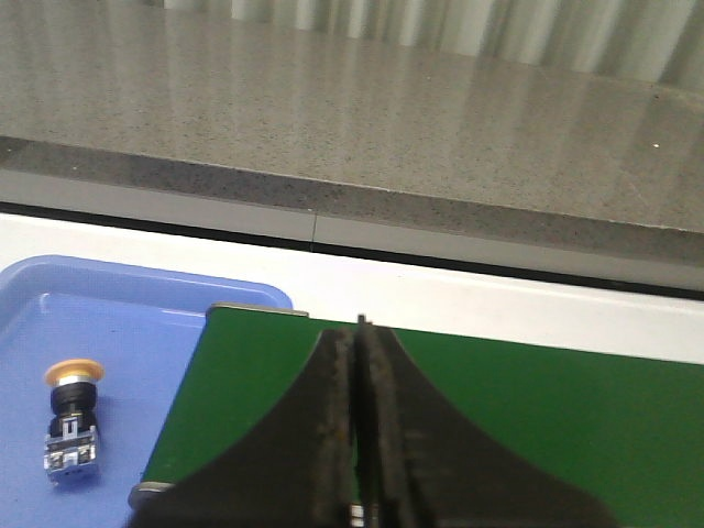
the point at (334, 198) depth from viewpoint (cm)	58.3
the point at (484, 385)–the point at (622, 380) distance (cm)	11.2
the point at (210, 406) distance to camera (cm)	35.2
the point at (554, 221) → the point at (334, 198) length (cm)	23.9
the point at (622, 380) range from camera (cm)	41.7
